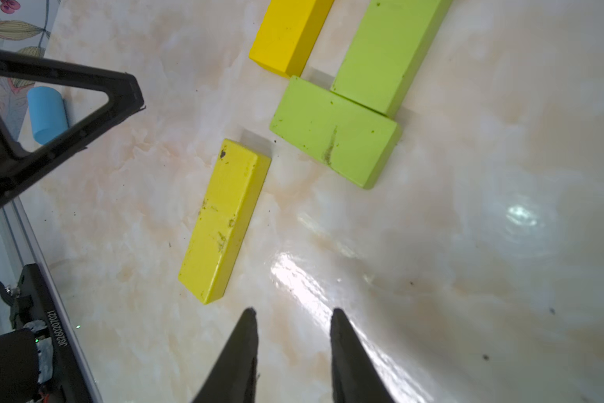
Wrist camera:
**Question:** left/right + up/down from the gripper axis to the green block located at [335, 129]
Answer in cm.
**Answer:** right 1.6; up 5.2

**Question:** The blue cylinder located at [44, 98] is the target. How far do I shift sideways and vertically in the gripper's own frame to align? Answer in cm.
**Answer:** left 28.0; up 3.5

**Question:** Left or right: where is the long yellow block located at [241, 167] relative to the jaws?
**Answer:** left

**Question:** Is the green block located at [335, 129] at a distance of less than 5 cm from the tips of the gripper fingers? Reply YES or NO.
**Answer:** NO

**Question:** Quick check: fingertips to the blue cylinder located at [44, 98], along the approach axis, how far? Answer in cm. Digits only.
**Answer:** 22.8

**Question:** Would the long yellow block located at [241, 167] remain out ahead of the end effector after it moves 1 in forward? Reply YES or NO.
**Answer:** YES

